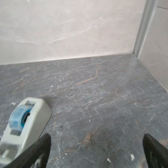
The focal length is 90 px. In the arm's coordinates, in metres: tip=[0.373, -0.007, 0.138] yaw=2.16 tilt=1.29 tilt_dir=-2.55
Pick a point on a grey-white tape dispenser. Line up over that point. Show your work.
Grey-white tape dispenser: pixel (22, 127)
Going straight down, the gripper lands at: (97, 164)
Offset right in the image ≈ -0.144 m
Offset up in the image ≈ 0.047 m
Image right, in the arm's axes = (cos(yaw), sin(yaw)) = (cos(2.16), sin(2.16)) = (-0.556, 0.831)
Image up, in the arm's axes = (-sin(yaw), cos(yaw)) = (-0.831, -0.556)
Move = offset right × image right + offset up × image up = -0.144 × (-0.556, 0.831) + 0.047 × (-0.831, -0.556) = (0.041, -0.146) m
Target = tip + move = (0.373, -0.007) + (0.041, -0.146) = (0.414, -0.153) m
Distance to move = √(0.041² + (-0.146)²) = 0.152 m
Lined up before the move (within 0.02 m)? 0.152 ≥ 0.02, so no
